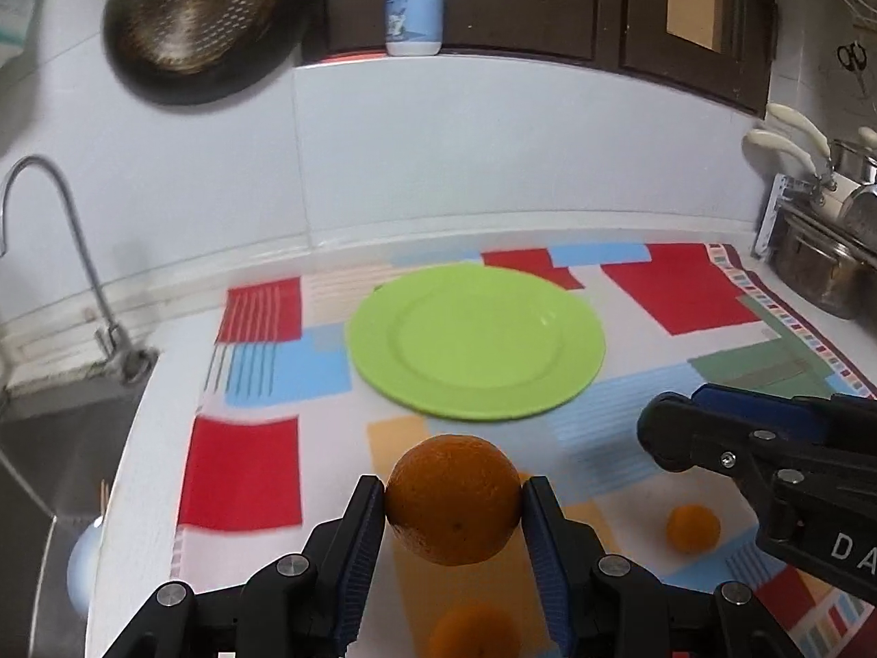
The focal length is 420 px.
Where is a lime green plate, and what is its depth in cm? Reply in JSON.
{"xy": [478, 343], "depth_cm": 36.0}
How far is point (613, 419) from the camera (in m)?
0.30
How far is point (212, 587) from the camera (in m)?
0.19
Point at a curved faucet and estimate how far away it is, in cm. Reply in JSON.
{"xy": [116, 346], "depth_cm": 32.5}
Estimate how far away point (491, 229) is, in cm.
46.7
